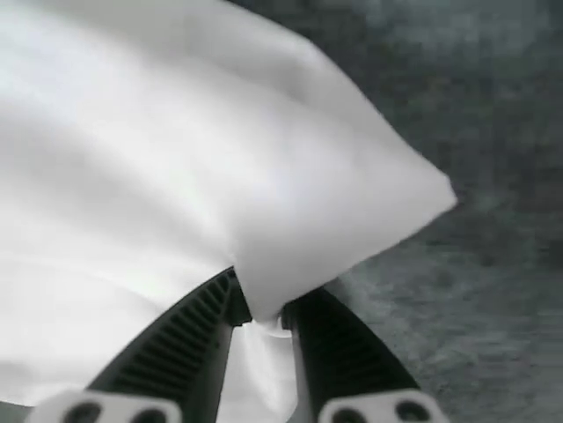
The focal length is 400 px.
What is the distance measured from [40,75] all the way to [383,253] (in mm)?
107

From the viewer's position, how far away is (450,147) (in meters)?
0.108

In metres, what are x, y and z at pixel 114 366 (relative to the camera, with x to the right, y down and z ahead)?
(-0.037, 0.032, 0.084)

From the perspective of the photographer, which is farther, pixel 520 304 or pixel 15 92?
pixel 520 304

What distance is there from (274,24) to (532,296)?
0.120 meters

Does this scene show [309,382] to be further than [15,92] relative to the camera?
No

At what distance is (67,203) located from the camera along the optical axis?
12.0 cm

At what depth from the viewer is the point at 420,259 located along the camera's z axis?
0.129 m

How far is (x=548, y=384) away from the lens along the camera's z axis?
6.28 inches

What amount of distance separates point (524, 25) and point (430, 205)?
49 millimetres

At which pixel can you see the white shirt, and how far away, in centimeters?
(177, 159), 11.0 centimeters

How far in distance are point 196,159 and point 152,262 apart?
41 millimetres

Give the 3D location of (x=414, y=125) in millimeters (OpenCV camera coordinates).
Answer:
(33, -23, 105)

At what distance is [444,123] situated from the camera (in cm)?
10.4

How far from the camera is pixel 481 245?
0.409 feet

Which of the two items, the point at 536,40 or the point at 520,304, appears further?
the point at 520,304

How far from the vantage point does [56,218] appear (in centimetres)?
12.2

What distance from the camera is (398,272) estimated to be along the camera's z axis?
0.133 metres
